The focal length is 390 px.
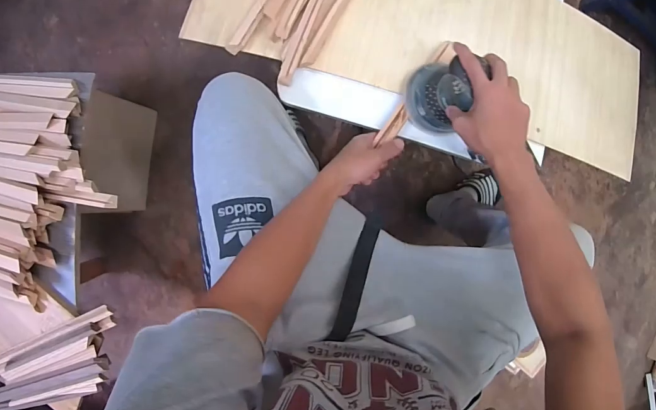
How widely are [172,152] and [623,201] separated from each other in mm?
1553

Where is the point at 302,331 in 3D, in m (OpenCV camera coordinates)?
(-0.032, 0.151, 0.446)

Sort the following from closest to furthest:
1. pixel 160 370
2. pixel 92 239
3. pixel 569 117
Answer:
pixel 160 370, pixel 569 117, pixel 92 239

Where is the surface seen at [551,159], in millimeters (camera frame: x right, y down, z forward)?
(721, -146, 1103)

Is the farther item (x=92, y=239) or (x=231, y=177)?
(x=92, y=239)

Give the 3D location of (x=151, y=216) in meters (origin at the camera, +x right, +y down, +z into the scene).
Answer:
(-0.497, 0.034, 1.009)

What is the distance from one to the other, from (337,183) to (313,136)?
1.815 ft

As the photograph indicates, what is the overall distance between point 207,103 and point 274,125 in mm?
105

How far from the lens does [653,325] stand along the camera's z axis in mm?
1203

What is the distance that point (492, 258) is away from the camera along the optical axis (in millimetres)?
544

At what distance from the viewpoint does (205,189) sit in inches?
19.92

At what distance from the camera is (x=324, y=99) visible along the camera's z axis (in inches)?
24.09

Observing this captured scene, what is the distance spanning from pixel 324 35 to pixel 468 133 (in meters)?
0.297

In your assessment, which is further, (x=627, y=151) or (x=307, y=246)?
(x=627, y=151)

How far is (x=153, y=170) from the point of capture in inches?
40.76

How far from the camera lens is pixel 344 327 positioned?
0.450 m

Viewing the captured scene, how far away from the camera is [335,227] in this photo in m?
0.539

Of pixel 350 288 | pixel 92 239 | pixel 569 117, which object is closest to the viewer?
pixel 350 288

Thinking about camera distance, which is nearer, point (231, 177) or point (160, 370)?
point (160, 370)

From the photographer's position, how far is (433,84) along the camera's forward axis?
536 mm

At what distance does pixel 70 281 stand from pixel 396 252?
55.2 centimetres

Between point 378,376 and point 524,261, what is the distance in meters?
0.211

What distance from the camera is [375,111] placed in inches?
24.19
